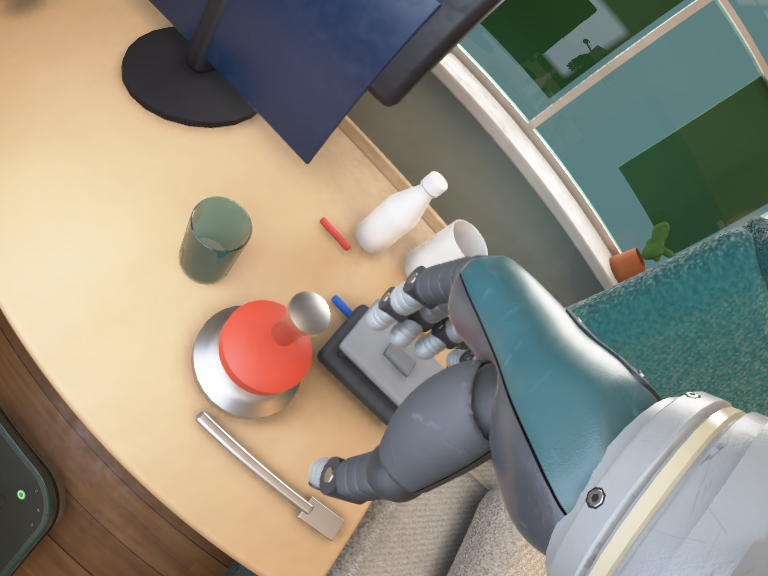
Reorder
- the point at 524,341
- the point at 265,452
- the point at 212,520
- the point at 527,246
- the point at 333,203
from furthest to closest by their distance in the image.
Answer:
the point at 527,246, the point at 333,203, the point at 265,452, the point at 212,520, the point at 524,341

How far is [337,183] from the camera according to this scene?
60.0cm

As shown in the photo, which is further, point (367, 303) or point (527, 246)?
point (527, 246)

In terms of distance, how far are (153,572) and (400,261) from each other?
103.0 cm

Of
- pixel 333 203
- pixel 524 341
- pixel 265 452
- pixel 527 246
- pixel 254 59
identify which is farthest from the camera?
pixel 527 246

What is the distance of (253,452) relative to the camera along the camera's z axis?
36.5 cm

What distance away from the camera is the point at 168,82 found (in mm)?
452

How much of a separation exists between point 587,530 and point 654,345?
0.603 m

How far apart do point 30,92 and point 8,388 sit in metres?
0.816

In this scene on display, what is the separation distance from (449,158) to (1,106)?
3.855 ft

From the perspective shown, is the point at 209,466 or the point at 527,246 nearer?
the point at 209,466

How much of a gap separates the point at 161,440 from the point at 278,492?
5.16 inches

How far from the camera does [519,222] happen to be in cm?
121.2

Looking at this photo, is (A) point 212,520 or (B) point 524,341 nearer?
(B) point 524,341

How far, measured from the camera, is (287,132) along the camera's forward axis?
48.1cm

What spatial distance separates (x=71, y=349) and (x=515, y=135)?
112.2cm

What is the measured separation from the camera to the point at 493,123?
0.963m

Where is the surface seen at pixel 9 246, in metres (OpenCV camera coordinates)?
(-0.397, -0.044, 0.271)

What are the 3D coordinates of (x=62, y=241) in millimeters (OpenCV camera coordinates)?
(-347, -50, 315)

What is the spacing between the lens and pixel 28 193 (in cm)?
29.9

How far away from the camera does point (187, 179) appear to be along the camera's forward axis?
0.440m

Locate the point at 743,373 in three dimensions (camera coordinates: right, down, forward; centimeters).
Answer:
(59.6, 14.2, 43.4)

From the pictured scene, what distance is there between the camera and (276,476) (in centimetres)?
36.1
